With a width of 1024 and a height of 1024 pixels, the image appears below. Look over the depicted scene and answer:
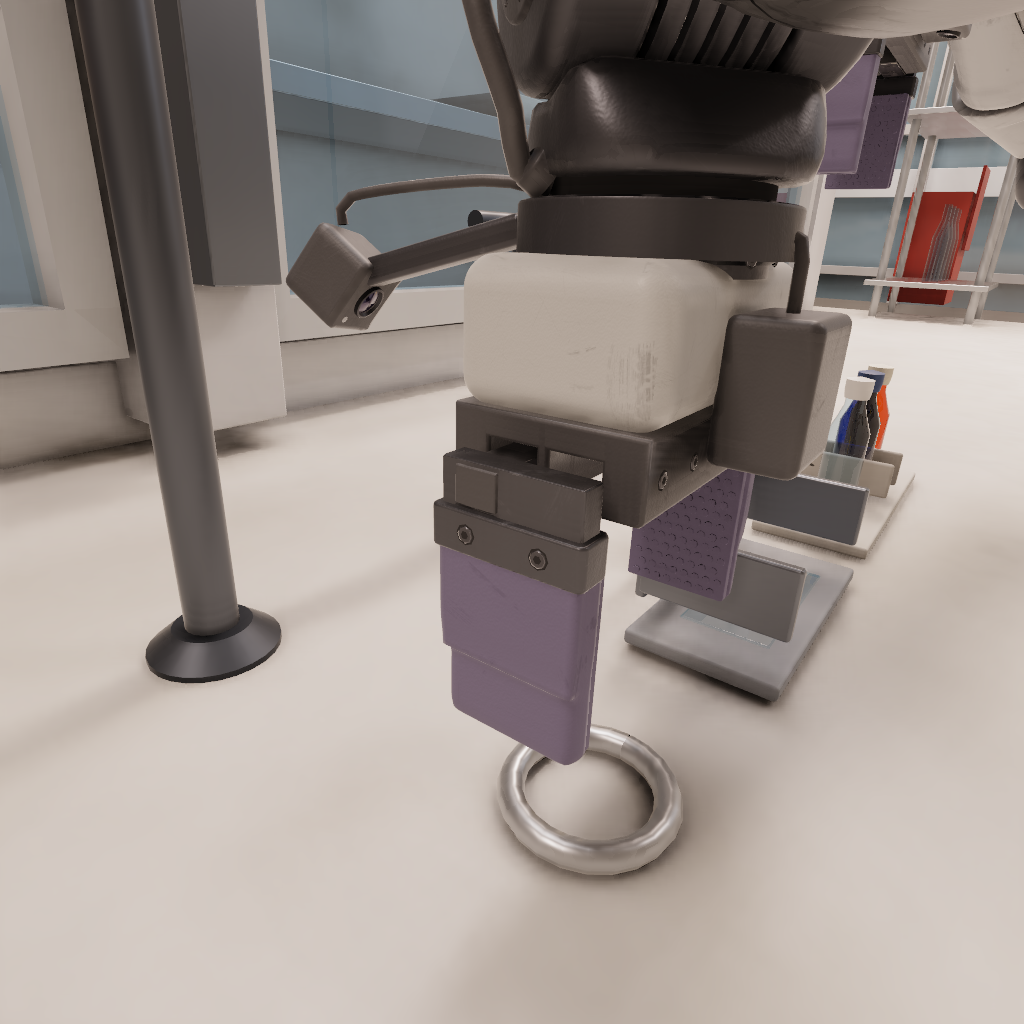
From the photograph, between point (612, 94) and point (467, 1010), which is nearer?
point (612, 94)

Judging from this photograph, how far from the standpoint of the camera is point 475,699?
0.564 feet

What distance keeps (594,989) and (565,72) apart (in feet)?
0.736

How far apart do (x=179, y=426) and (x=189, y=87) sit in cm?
32.3

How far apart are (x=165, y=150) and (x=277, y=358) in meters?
0.374

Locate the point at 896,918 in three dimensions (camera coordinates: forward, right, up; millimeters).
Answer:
(201, 116, -123)

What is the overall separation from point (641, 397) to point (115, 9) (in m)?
0.225

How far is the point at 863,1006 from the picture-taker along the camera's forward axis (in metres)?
0.177

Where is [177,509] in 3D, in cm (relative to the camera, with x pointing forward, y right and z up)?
(28.1, -14.1, 0.1)

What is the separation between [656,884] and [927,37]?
0.439 meters

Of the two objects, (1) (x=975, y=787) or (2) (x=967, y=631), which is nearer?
(1) (x=975, y=787)

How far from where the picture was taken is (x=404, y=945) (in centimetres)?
18.8

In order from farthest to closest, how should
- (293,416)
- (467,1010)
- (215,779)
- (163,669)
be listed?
(293,416), (163,669), (215,779), (467,1010)

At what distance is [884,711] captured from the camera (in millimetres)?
292

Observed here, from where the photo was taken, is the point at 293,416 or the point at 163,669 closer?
the point at 163,669

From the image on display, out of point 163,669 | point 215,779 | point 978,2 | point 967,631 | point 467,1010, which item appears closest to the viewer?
point 978,2

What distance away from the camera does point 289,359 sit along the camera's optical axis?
2.382 feet

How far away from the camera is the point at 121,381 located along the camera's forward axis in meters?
0.591

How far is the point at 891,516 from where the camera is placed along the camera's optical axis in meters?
0.508

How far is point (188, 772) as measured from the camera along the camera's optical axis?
24.5 centimetres

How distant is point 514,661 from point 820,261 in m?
2.327

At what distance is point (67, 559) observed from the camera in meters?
0.397

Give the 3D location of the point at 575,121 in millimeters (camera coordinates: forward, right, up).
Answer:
(137, 13, 80)
